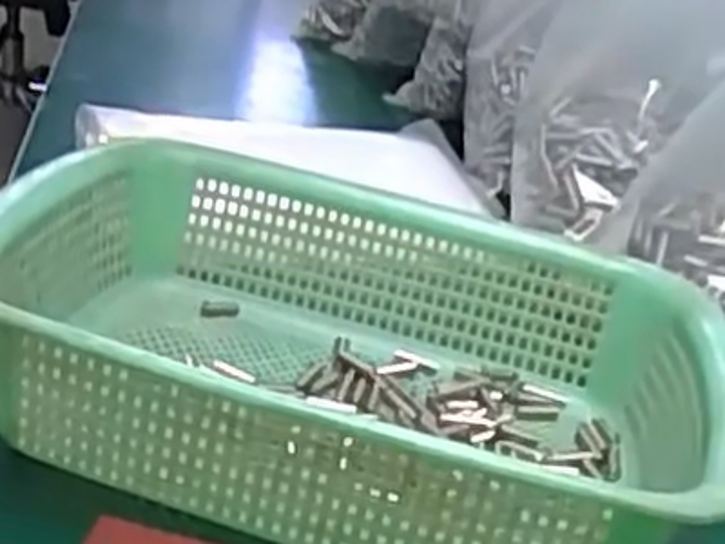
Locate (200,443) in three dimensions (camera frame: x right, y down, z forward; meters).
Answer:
(-0.056, 0.059, 0.406)

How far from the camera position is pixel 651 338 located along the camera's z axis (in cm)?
54.2

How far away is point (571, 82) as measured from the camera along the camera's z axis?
74.9cm

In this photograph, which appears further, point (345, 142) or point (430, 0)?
point (430, 0)

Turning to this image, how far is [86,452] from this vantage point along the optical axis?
42.4 centimetres

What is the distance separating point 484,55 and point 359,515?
0.524m

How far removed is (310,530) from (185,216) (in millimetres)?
224

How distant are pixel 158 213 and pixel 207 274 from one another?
0.040 m

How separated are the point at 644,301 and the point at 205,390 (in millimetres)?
250

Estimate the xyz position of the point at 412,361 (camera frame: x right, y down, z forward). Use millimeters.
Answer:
(24, 43, 576)

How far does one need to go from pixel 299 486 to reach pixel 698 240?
0.258 metres

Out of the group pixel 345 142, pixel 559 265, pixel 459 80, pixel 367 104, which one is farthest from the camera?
pixel 367 104

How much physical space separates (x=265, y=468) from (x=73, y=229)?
169 millimetres

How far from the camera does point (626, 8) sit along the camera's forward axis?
744 mm

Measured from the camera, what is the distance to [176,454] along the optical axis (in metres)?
0.411

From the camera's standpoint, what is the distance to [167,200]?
0.587m

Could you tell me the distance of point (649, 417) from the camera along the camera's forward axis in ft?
1.759

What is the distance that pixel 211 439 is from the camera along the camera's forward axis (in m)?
0.405

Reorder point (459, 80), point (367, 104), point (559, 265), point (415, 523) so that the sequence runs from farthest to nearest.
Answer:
point (367, 104)
point (459, 80)
point (559, 265)
point (415, 523)

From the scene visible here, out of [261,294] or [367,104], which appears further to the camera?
[367,104]

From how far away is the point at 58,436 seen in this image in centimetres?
42.2

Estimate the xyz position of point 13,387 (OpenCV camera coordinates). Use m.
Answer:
(-0.123, 0.041, 0.417)

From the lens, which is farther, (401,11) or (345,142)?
(401,11)
